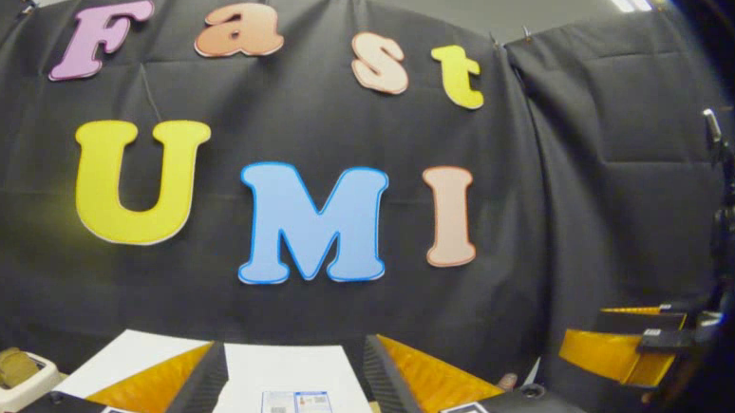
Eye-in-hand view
how far away is the spot at pixel (164, 370) from the camera in this shot
[cm]
Answer:
8.8
how far away is the spot at pixel (262, 354) from the camera in this shot
[cm]
Answer:
44.0
how far away is the spot at pixel (465, 351) from the camera in this shot
[cm]
Answer:
80.0
how far away is the spot at pixel (433, 200) from the camera in this shot
[cm]
Answer:
83.7
